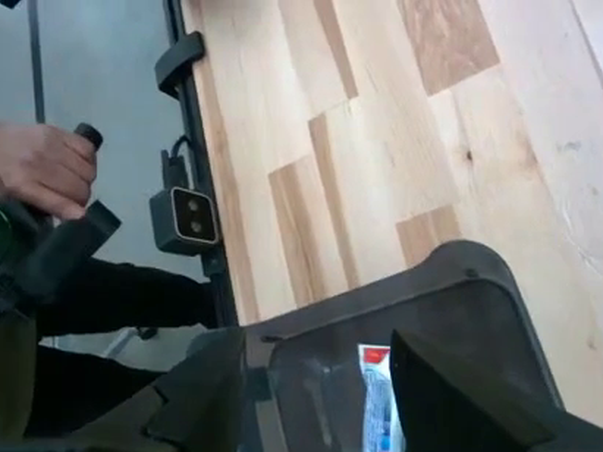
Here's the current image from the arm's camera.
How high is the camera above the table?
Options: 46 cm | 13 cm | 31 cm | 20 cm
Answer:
31 cm
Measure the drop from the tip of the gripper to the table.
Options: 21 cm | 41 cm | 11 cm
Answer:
21 cm
